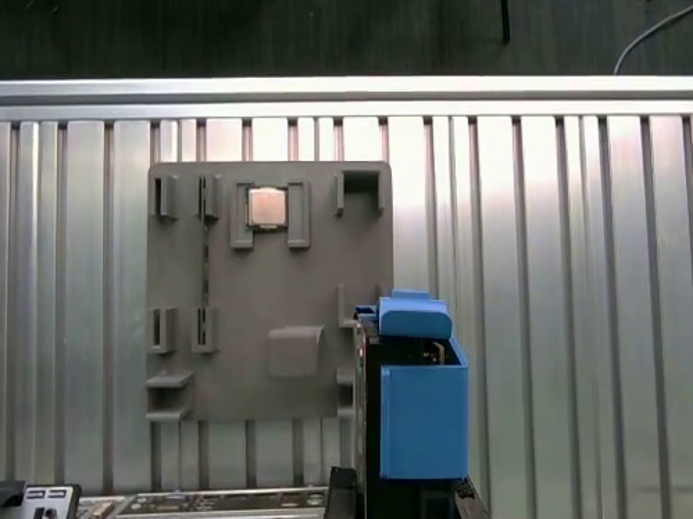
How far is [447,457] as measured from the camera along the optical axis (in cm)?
12.4

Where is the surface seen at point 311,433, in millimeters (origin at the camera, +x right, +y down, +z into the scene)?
(-29, 146, 462)

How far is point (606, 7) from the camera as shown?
1341 millimetres

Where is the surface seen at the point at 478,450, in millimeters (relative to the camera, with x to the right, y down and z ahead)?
(112, 163, 463)

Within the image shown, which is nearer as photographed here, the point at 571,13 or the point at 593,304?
the point at 593,304

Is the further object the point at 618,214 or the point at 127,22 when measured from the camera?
the point at 127,22

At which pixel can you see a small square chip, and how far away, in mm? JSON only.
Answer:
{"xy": [265, 206], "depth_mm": 457}

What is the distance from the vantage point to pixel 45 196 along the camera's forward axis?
1.550 feet

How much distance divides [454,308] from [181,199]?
24.9 centimetres

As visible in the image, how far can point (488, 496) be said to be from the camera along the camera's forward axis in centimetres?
46.1

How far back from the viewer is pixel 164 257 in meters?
0.46

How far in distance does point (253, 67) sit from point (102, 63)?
0.36m

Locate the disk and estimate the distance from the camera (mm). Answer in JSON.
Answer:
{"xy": [422, 410], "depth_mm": 125}

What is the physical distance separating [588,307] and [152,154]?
0.40 meters

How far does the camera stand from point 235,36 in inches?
51.72

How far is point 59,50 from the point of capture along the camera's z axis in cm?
131.1

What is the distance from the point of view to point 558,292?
0.47m

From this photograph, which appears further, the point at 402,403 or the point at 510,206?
the point at 510,206
